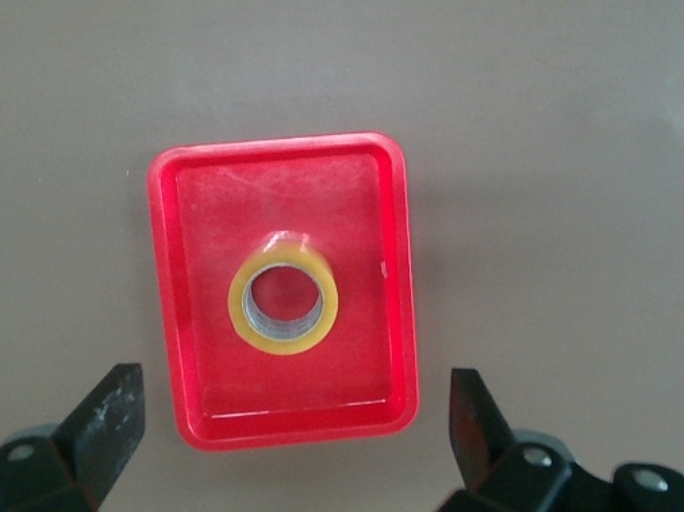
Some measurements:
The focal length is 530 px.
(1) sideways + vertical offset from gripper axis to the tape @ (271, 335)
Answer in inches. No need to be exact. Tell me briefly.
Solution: You'd move 2 in to the left and 5 in down.
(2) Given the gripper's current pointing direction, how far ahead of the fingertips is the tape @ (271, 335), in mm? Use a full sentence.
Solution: Moving straight along its axis, the tool tip reaches the level of the tape @ (271, 335) after 374 mm.
